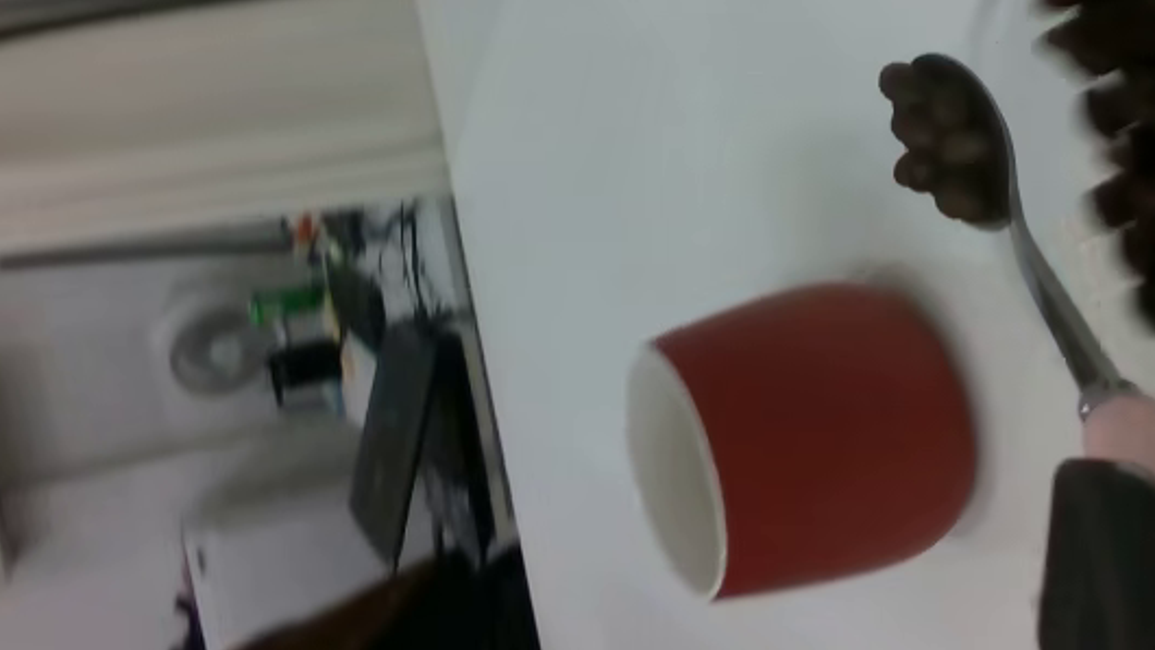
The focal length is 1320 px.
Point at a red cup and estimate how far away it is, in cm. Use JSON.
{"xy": [805, 450], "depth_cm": 37.1}
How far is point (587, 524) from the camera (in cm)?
81.8
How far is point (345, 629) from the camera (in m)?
2.437
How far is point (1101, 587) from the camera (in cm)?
10.3
